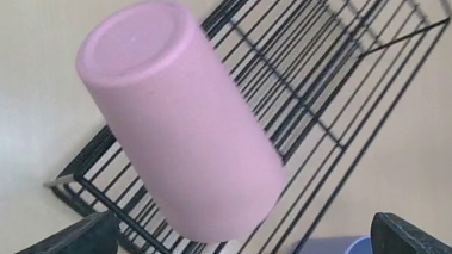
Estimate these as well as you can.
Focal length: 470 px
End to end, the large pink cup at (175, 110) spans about 14.5 cm.
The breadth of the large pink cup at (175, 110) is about 6.7 cm.
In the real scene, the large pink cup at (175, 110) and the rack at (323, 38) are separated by 48.6 cm, point to point.
